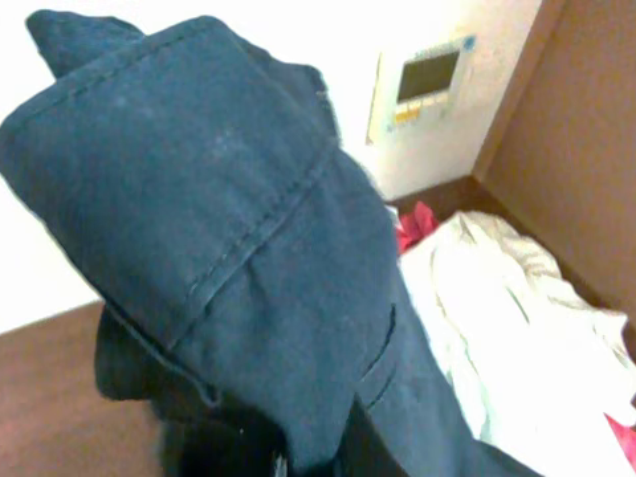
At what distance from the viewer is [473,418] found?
44.2 cm

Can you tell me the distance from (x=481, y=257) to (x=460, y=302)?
8.3 cm

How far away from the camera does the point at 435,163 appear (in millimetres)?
683

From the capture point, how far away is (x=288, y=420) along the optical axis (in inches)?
2.86

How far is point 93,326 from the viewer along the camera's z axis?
20.45 inches

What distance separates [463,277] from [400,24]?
30.4 centimetres

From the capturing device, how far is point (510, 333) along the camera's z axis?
1.616 feet

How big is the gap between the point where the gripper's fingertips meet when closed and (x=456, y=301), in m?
0.457

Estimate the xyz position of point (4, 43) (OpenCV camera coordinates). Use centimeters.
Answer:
(-23.5, -14.6, 31.2)

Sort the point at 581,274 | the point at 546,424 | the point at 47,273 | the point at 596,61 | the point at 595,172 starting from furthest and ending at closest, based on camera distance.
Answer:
1. the point at 581,274
2. the point at 595,172
3. the point at 596,61
4. the point at 47,273
5. the point at 546,424

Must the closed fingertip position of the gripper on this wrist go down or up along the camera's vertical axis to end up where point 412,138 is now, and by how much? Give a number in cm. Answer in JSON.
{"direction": "up", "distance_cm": 17.6}

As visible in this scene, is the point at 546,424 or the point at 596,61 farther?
the point at 596,61

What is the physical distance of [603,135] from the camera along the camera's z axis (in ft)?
1.756

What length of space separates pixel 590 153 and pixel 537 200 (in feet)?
0.359

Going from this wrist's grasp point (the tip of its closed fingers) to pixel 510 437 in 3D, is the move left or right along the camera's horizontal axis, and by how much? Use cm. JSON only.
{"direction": "right", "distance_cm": 19.2}

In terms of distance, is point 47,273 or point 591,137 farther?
point 591,137

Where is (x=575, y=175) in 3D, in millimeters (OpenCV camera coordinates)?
(347, -85, 584)

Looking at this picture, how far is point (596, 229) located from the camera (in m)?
0.577

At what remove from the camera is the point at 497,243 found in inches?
23.31

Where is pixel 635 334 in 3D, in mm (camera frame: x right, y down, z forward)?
(406, 123, 556)

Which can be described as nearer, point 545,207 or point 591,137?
point 591,137

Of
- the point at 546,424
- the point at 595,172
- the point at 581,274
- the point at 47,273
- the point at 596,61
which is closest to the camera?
the point at 546,424

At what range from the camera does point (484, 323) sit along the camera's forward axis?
1.637 ft

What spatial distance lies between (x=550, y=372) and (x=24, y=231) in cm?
57.4

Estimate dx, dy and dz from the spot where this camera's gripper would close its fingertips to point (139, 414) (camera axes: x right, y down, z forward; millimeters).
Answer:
(-190, 155, 363)

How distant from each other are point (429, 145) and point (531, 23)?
0.646ft

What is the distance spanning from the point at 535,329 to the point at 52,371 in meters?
0.561
